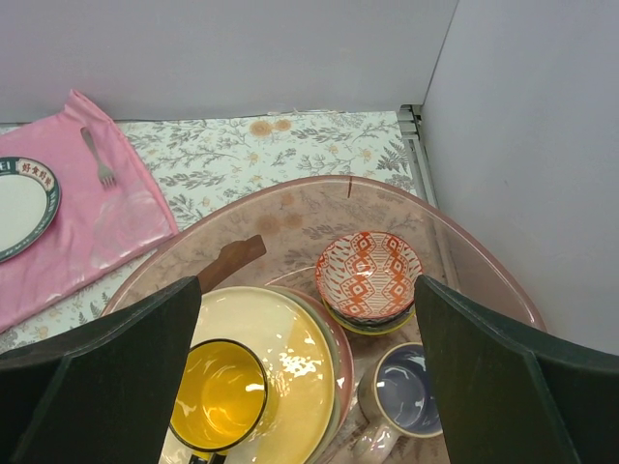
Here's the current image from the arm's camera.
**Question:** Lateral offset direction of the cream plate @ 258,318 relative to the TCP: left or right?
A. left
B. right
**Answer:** A. left

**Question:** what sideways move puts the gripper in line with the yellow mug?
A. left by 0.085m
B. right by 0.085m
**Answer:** A. left by 0.085m

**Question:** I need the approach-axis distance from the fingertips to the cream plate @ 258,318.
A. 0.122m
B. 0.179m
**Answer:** A. 0.122m

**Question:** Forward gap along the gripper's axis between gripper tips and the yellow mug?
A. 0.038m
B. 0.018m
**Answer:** A. 0.038m

